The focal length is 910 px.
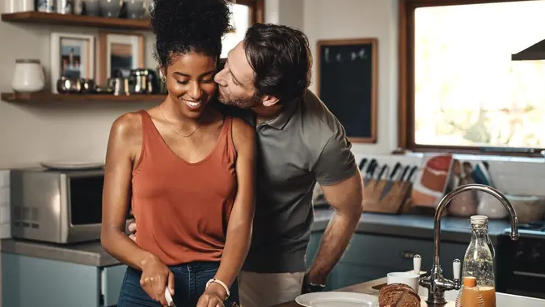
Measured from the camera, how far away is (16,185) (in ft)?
13.8

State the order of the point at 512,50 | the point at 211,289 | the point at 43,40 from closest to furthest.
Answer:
the point at 211,289 → the point at 43,40 → the point at 512,50

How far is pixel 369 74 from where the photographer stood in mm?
5597

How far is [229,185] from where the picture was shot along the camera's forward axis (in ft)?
8.69

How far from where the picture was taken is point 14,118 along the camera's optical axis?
168 inches

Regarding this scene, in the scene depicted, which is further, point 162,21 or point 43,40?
point 43,40

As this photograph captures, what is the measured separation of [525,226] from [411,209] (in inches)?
31.7

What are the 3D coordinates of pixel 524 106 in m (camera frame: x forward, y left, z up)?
(5.18, -1.43, 0.27)

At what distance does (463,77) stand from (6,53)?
2657mm

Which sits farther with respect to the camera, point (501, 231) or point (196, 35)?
point (501, 231)

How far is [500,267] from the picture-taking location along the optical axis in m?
4.45

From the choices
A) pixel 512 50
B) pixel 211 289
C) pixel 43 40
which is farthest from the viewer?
pixel 512 50

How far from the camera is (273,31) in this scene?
8.66ft

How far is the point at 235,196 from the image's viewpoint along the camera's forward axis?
268 cm

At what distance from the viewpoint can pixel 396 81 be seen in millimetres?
5559

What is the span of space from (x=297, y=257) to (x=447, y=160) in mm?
2313

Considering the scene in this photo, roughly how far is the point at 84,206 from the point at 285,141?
5.14 feet

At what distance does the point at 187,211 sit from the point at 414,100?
10.6 feet

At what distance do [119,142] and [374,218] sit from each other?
8.81ft

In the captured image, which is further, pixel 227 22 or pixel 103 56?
pixel 103 56

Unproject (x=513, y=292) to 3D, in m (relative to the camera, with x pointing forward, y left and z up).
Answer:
(4.46, -1.18, -0.68)

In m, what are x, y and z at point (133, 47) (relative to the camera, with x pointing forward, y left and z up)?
(4.75, 0.73, 0.55)

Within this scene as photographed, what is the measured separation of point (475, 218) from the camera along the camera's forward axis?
262 cm
